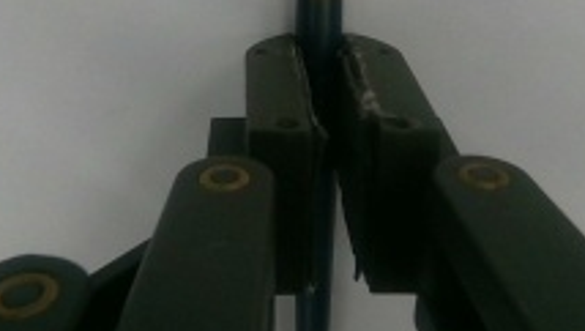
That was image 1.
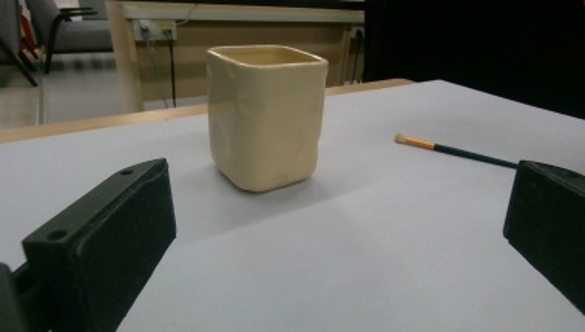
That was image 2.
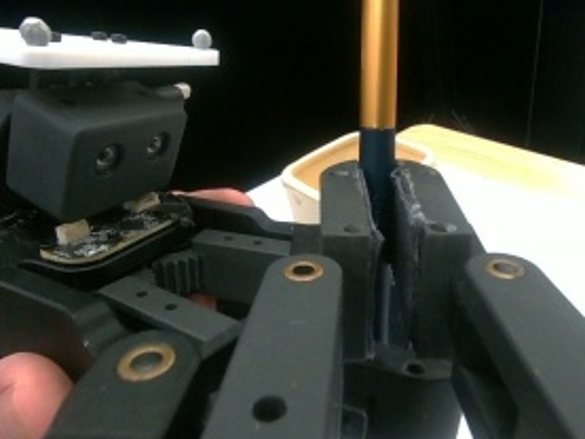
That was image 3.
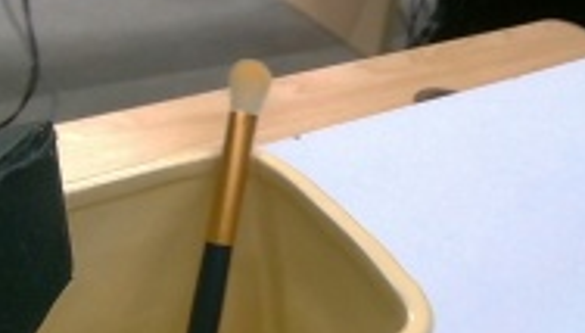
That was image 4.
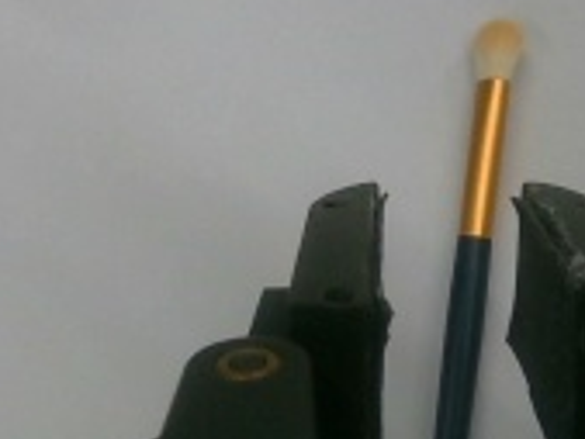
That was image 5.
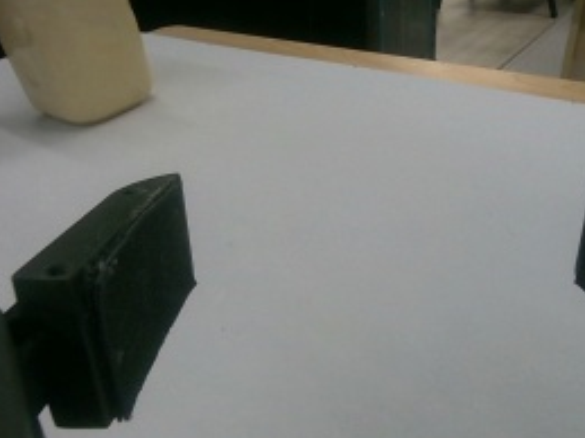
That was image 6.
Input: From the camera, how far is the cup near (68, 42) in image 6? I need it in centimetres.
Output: Roughly 37.9 cm from the viewpoint.
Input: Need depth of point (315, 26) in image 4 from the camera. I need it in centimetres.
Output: That's 223.5 cm.
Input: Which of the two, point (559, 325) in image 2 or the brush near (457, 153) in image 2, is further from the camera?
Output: The brush near (457, 153) in image 2, it's more distant.
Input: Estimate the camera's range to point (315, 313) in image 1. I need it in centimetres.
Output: Somewhere near 11.2 cm.
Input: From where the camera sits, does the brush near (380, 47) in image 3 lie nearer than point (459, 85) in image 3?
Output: Yes
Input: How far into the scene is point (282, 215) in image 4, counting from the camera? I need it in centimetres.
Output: It's 18.1 cm away.
